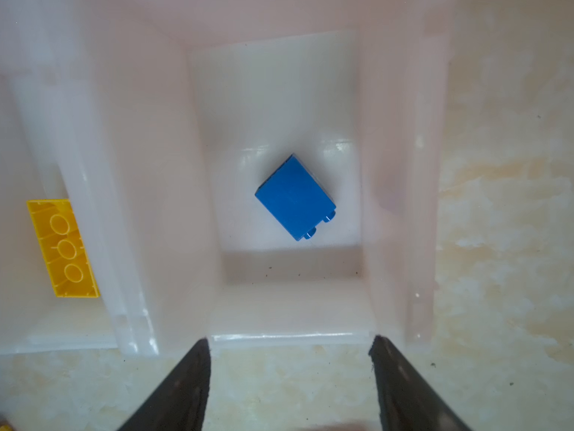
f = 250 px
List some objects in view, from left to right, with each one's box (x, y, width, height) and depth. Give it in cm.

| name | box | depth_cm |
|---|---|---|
| yellow toy brick | [27, 199, 73, 99] | 16.2 |
| blue toy brick | [255, 155, 81, 86] | 14.7 |

